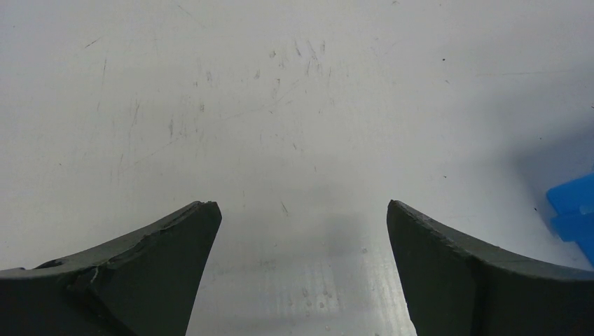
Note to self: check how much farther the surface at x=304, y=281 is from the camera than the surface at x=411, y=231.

7.2 centimeters

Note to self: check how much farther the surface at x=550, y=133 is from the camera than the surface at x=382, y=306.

4.0 centimeters

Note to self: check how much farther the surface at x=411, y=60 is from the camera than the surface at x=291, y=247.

4.9 centimeters

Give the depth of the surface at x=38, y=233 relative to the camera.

19.6 centimeters

